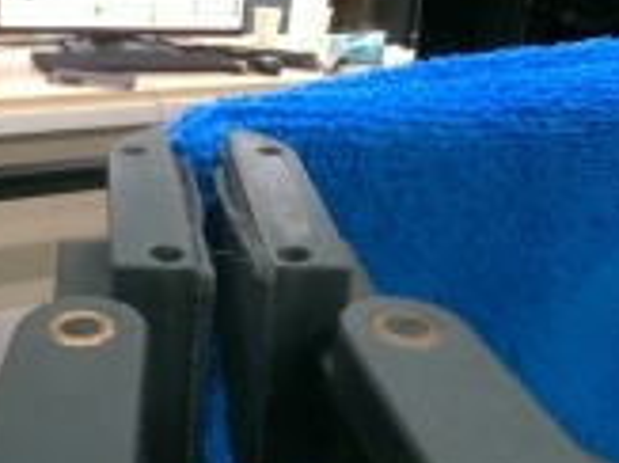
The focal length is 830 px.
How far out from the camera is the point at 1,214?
1.40 m

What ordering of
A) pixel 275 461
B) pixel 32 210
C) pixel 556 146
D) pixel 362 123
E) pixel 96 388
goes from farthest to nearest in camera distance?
pixel 32 210 > pixel 556 146 > pixel 362 123 > pixel 275 461 > pixel 96 388

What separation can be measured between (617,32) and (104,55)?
0.95m

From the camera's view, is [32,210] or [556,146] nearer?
[556,146]

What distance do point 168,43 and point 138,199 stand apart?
1849 millimetres

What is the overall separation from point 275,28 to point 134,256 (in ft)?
6.95

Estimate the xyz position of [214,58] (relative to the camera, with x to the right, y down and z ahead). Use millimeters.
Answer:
(-207, -376, 1785)

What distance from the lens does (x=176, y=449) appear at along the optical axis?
0.281 feet

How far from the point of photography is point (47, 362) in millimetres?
64

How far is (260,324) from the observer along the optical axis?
0.265ft

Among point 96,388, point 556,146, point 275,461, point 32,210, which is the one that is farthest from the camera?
point 32,210

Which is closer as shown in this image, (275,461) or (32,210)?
(275,461)

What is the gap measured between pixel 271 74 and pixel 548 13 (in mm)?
531

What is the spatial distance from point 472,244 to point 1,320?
2.05 meters

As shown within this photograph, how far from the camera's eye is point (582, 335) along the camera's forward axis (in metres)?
0.18

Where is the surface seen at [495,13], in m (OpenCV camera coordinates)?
(0.319, -0.388, 1.541)

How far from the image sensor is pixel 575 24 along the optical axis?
5.239 feet

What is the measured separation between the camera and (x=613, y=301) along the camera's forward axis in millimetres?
184

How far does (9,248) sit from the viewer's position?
1430 millimetres

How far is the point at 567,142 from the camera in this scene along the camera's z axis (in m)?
0.15

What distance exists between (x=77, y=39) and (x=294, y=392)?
1805 mm

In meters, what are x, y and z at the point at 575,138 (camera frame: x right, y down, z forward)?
(0.042, -0.016, 0.149)
